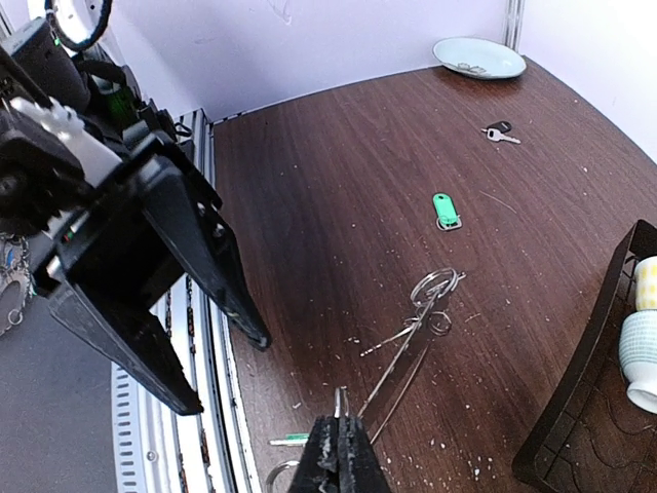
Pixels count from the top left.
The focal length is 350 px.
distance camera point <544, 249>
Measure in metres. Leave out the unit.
0.354

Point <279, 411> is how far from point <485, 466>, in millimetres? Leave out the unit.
192

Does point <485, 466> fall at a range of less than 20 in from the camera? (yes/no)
Yes.

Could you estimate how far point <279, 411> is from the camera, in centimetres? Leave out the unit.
29.6

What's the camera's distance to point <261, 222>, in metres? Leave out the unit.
0.436

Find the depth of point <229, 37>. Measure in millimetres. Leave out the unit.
548

